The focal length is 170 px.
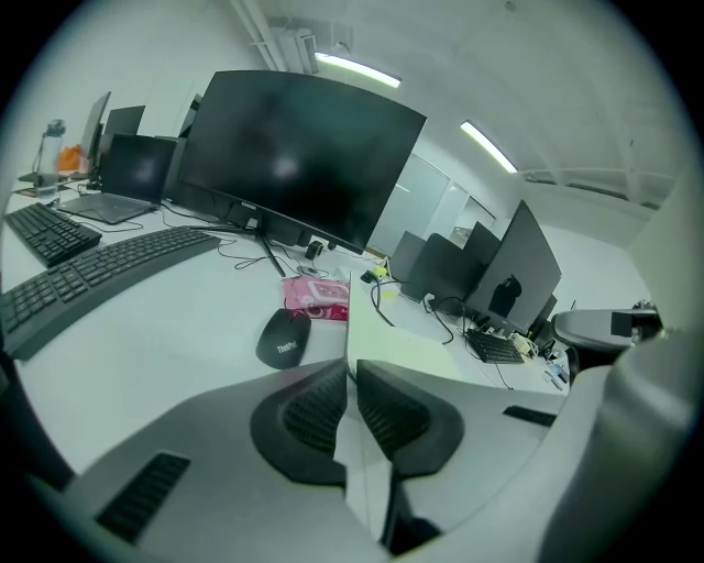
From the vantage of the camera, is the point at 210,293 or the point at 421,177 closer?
the point at 210,293

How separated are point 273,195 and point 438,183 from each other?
133.95 inches

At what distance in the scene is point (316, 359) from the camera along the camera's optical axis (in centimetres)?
20.7

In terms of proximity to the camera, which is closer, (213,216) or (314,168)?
(314,168)

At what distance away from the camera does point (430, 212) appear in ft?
9.584

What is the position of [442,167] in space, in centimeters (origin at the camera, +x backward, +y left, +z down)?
(-259.9, -171.7, -210.2)

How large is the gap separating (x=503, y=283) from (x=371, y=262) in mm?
624

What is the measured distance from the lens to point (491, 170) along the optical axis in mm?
2570

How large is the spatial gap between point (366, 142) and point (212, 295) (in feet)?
1.361

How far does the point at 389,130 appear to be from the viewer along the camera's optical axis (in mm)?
291

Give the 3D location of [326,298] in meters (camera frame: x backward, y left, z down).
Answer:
(-0.299, 0.047, 0.037)

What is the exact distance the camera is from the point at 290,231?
0.496m

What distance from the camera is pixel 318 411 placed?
0.073m

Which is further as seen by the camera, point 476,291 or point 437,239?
point 437,239

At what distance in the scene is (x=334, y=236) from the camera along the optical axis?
0.391m

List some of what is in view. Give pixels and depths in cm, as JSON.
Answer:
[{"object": "cream notebook", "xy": [424, 355], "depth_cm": 28.2}]

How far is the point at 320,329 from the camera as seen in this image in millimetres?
263

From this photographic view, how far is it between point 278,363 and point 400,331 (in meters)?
0.253
